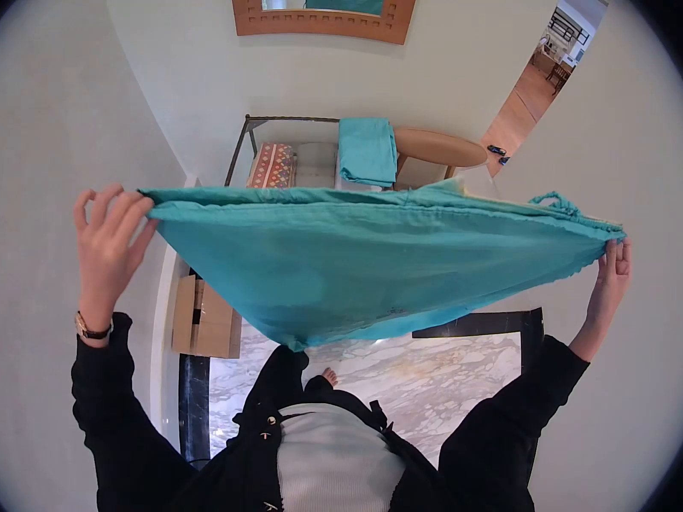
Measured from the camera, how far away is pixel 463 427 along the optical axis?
0.362 metres

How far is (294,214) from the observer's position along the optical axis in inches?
8.36

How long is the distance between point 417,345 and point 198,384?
1.319m

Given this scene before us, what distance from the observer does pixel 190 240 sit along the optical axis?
270 millimetres

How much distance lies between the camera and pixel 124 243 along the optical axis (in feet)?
0.580

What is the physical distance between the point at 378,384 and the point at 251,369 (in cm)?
72.5

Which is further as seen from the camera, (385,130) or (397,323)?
(397,323)

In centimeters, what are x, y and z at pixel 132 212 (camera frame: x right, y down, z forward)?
(-18.9, -4.1, 18.1)

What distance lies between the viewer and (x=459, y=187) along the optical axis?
0.207 metres

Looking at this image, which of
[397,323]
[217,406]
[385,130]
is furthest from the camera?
[217,406]

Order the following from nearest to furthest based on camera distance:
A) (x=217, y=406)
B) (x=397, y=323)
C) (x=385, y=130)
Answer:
(x=385, y=130) < (x=397, y=323) < (x=217, y=406)

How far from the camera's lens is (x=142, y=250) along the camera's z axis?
0.712 feet

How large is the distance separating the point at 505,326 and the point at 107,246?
209.3cm

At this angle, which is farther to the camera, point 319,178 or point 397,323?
point 319,178

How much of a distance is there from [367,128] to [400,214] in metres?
0.810

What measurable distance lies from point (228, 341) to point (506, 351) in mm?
1845

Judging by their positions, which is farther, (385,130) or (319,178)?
(319,178)

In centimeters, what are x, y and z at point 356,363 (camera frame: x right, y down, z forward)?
(9.0, 59.7, 137.8)

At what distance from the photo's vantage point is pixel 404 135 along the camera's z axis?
0.965 m

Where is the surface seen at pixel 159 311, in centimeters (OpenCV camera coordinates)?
(-90.0, 27.9, 106.3)

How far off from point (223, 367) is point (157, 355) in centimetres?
41.0

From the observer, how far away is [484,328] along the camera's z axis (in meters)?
1.564

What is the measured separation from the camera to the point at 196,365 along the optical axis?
4.230ft
